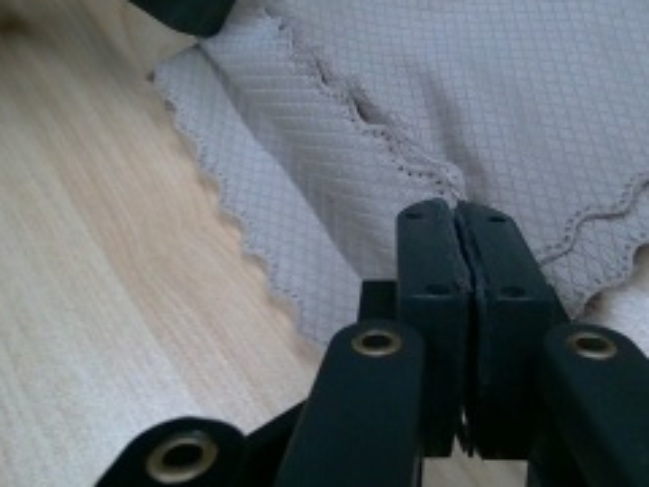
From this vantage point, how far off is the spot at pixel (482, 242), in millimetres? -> It's roughly 84 mm from the lens.
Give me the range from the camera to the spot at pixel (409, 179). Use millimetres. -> I'd say 107 mm.
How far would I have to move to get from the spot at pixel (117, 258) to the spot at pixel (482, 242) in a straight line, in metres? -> About 0.100 m.
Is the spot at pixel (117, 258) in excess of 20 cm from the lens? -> no
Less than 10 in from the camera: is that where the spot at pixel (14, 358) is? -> yes
